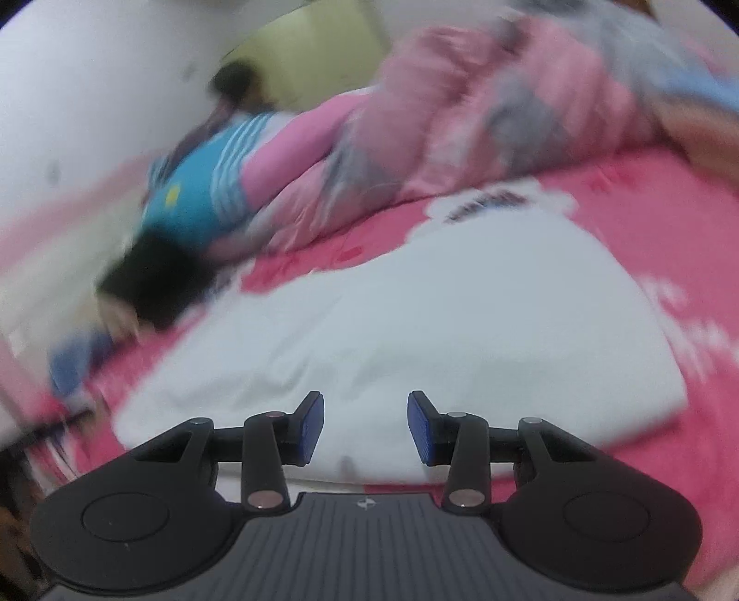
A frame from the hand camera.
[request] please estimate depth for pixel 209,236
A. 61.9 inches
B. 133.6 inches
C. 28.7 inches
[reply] C
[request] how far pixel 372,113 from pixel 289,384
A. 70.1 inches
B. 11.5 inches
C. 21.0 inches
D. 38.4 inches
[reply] C
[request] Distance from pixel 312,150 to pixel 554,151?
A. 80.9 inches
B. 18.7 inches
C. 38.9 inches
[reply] B
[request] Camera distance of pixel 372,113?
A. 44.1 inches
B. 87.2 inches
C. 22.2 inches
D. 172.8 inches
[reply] C
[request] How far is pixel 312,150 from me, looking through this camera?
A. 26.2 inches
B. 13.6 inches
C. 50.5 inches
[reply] A
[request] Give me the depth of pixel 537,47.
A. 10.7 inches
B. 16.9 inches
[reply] B
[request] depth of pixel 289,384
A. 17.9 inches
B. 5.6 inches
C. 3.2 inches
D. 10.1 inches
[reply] D
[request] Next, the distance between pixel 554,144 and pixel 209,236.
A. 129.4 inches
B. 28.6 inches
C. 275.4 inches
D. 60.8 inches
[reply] B
